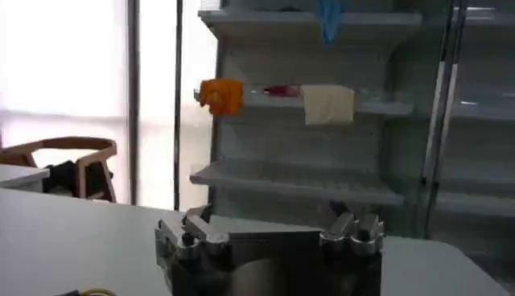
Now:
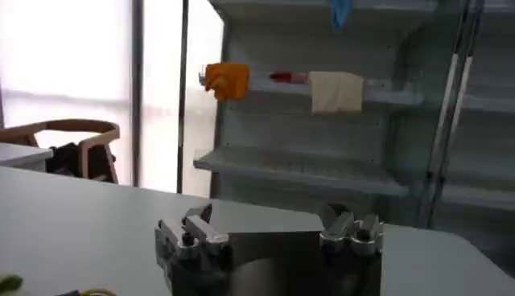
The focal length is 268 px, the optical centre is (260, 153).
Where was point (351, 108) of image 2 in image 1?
[343, 120]
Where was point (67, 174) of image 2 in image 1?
[65, 192]
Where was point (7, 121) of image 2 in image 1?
[5, 141]
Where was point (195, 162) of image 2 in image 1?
[191, 177]
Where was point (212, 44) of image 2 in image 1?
[206, 60]
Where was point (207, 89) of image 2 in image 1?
[202, 105]
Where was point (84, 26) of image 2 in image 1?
[81, 47]
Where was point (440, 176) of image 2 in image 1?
[434, 182]
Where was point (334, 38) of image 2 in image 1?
[325, 51]
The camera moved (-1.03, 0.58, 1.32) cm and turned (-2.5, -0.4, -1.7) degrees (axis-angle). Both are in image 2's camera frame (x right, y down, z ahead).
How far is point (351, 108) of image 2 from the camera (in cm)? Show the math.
Same point in image 1: (343, 120)
Lens distortion: small
Corrected for the turn = (343, 120) rotated by (2.5, 0.4, 1.7) degrees = (347, 111)
Parallax in x = 347 - 351 = -4 px, too small to triangulate
Estimated depth ≈ 103.9 cm
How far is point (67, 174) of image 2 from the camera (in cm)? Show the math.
Same point in image 1: (65, 192)
Lens distortion: small
Corrected for the turn = (65, 192) rotated by (2.5, 0.4, 1.7) degrees = (68, 174)
Parallax in x = 68 - 67 = 1 px, too small to triangulate
Estimated depth ≈ 150.9 cm
